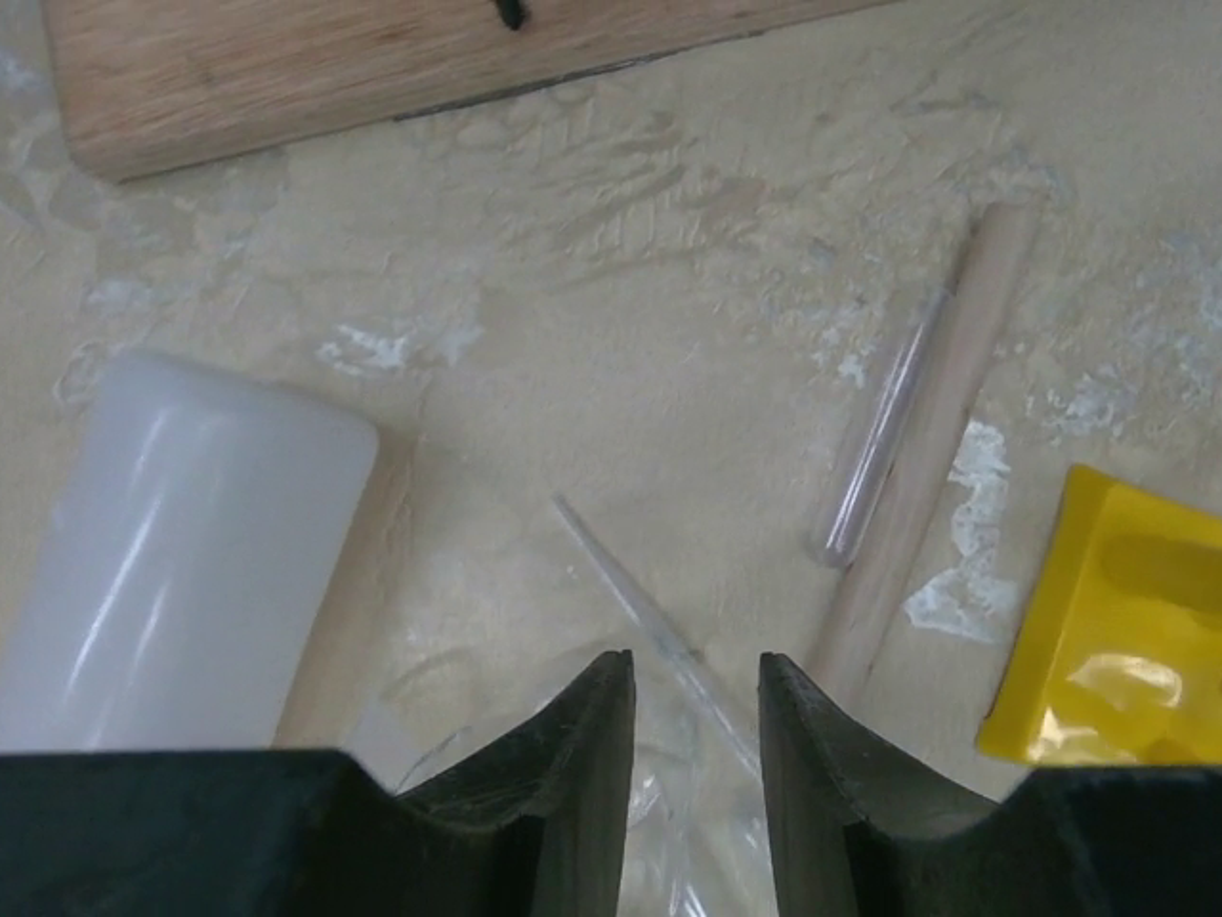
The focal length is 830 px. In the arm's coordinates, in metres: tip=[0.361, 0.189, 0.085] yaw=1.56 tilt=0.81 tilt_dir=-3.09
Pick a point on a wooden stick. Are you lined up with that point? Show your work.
Wooden stick: at (869, 593)
Going straight down, the gripper lands at: (715, 624)
Gap right in the picture: about 0.041 m
Gap up in the picture: about 0.008 m
Picture right, in the arm's axes = (cos(yaw), sin(yaw)) = (cos(1.56), sin(1.56)) = (0.011, 1.000)
Picture up, in the arm's axes = (-sin(yaw), cos(yaw)) = (-1.000, 0.011)
Move = gap right * picture right + gap up * picture up = 0.041 * (0.011, 1.000) + 0.008 * (-1.000, 0.011) = (-0.008, 0.041) m
Target = tip + move = (0.361, 0.189) + (-0.008, 0.041) = (0.353, 0.230) m
Distance to move = sqrt((-0.008)^2 + 0.041^2) = 0.042 m
Lined up (within 0.02 m)? 0.042 >= 0.02, so no
